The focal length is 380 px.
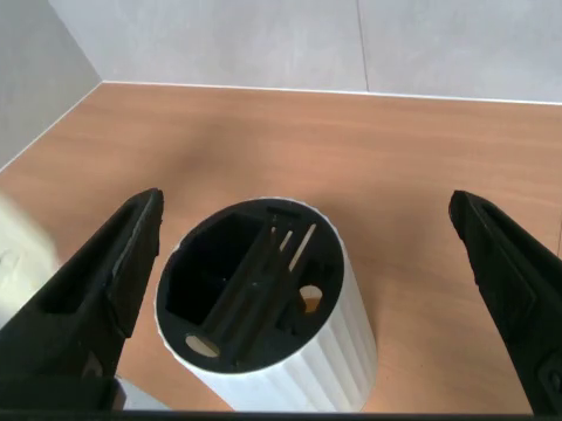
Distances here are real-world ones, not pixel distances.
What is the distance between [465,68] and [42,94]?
3.167 ft

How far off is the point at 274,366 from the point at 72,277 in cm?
17.6

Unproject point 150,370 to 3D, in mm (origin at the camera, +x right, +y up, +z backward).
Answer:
(-157, -191, -457)

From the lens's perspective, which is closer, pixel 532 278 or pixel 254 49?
pixel 532 278

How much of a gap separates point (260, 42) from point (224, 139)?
0.20 m

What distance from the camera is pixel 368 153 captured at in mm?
613

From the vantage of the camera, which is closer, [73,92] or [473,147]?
[473,147]

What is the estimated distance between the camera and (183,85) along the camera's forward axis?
94.2 cm

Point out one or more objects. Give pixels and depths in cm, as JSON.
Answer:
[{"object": "block", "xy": [264, 316], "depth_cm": 25.7}]

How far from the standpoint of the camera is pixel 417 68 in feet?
2.07

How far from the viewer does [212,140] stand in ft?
2.48

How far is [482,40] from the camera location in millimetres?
552

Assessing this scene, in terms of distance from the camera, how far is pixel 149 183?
70.5 cm

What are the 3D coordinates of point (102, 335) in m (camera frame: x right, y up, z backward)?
(-0.038, -0.026, -0.080)

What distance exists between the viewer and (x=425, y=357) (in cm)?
39.1

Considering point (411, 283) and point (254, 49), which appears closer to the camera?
point (411, 283)

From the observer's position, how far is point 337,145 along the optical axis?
0.65 meters

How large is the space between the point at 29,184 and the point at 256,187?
21.75 inches
